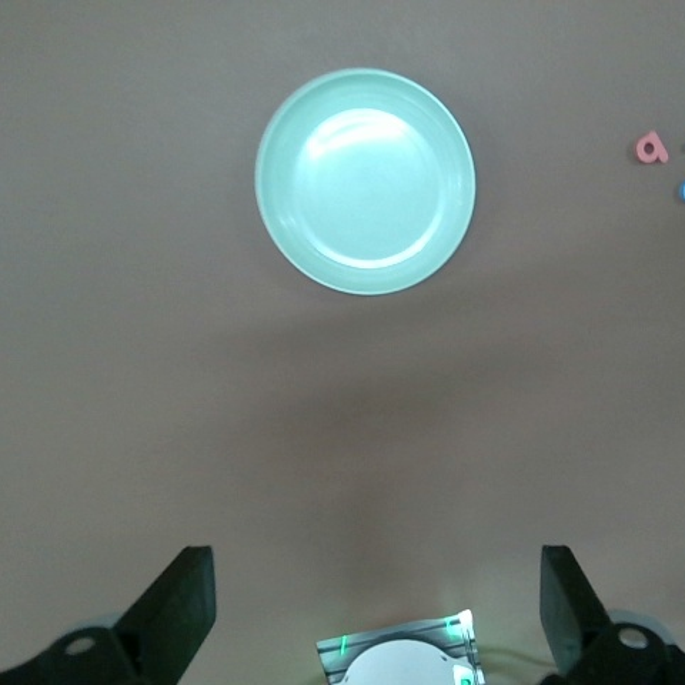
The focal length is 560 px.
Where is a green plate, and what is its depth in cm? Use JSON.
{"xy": [367, 177], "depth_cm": 52.0}
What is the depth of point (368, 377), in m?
0.582
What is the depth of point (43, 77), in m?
0.477
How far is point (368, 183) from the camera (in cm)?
52.2
